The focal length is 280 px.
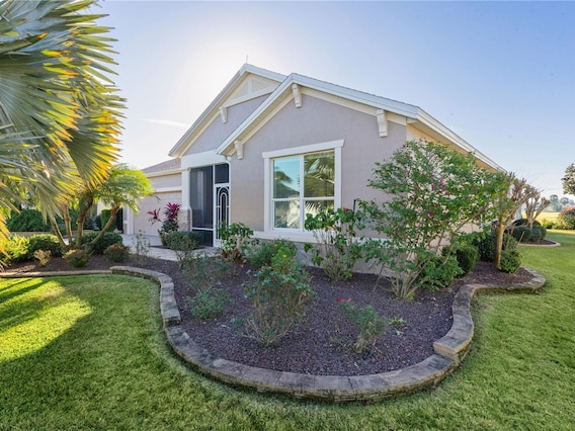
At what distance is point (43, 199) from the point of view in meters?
4.49

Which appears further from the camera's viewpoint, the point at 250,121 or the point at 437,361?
the point at 250,121

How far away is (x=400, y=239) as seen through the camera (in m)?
5.65

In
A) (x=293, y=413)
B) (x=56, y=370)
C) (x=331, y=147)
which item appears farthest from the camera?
(x=331, y=147)

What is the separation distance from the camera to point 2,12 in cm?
345

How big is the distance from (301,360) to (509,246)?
8100 mm

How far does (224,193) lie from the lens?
11.9 metres

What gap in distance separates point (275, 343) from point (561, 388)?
306 centimetres

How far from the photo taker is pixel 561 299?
5.88 meters

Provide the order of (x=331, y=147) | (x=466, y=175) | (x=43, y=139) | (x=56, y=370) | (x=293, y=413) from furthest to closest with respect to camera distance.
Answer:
1. (x=331, y=147)
2. (x=466, y=175)
3. (x=43, y=139)
4. (x=56, y=370)
5. (x=293, y=413)

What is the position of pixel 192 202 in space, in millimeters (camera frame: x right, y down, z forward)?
(-4579, -618, 13488)

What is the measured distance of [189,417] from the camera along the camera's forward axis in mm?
2490

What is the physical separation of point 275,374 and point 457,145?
8.03 m

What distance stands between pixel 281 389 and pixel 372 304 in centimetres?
276

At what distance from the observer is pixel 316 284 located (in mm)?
6187

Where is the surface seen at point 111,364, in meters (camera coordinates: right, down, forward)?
(-2.10, 1.78, 3.30)

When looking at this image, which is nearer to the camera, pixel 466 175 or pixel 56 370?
pixel 56 370

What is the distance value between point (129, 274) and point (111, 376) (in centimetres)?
484

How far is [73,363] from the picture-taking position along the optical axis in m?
3.33

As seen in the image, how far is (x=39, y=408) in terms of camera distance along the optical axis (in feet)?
8.55

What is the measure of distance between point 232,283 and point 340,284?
2.40m

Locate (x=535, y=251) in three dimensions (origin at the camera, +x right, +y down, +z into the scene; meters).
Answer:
(10.12, 1.47, 12.12)

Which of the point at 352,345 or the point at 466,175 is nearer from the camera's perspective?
the point at 352,345
